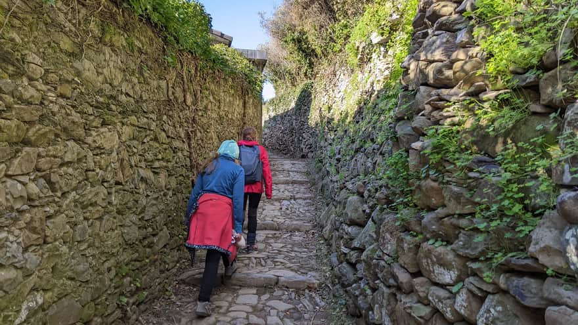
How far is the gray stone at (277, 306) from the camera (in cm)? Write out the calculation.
Opposite edges: (265, 303), (293, 306)
Real size ≈ 32.7 cm
Size in pixels = sqrt((293 - 265)^2 + (306 - 303)^2) = 28 px
Focal length ≈ 320 px
Distance from the camera = focal length * real size / size in pixels = 320 * 32.7 / 28 = 373.7 cm
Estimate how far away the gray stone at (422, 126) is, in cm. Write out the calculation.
Opposite edges: (412, 120), (425, 132)
Real size ≈ 14.7 cm
Size in pixels = sqrt((425 - 412)^2 + (132 - 120)^2) = 18 px
Distance from the camera = focal length * real size / size in pixels = 320 * 14.7 / 18 = 261.3 cm
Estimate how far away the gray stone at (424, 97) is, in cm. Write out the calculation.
Opposite edges: (430, 86), (417, 110)
Real size ≈ 22.5 cm
Size in pixels = sqrt((430 - 417)^2 + (110 - 86)^2) = 27 px
Distance from the camera = focal length * real size / size in pixels = 320 * 22.5 / 27 = 266.7 cm
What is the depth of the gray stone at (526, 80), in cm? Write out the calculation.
Opposite edges: (511, 81), (539, 77)
Real size ≈ 16.2 cm
Size in pixels = sqrt((539 - 511)^2 + (81 - 77)^2) = 28 px
Distance from the camera = focal length * real size / size in pixels = 320 * 16.2 / 28 = 185.1 cm
